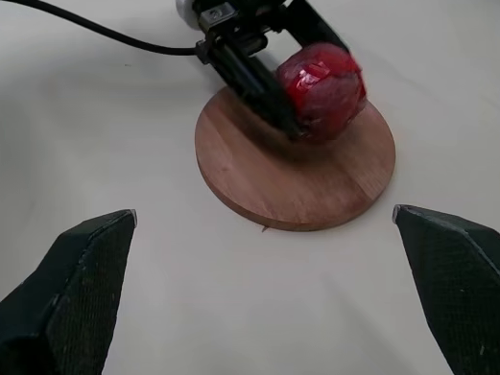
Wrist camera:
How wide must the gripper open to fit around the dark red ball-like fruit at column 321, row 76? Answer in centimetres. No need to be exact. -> 5
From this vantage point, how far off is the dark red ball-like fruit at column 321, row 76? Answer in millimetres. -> 227
